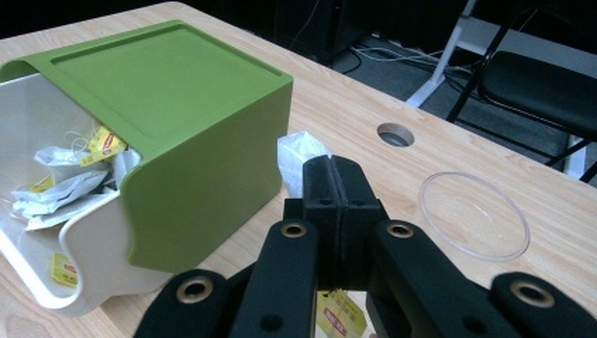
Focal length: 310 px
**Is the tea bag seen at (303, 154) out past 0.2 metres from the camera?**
no

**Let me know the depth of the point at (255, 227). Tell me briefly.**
The point at (255, 227) sits about 0.281 metres away.

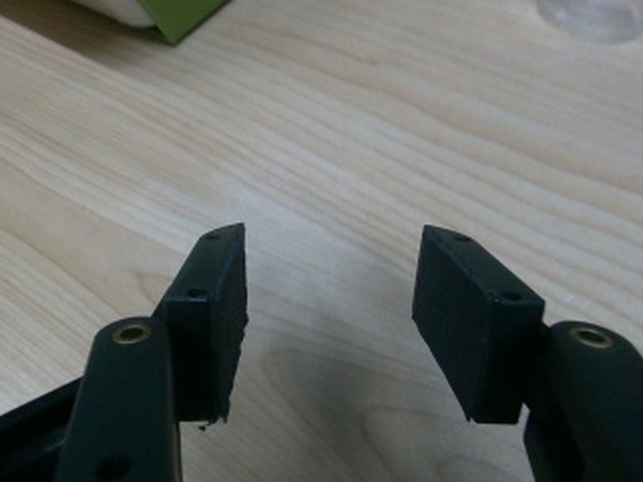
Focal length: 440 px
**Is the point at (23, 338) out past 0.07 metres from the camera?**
yes

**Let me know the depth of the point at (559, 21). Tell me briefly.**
The point at (559, 21) sits about 0.206 metres away.

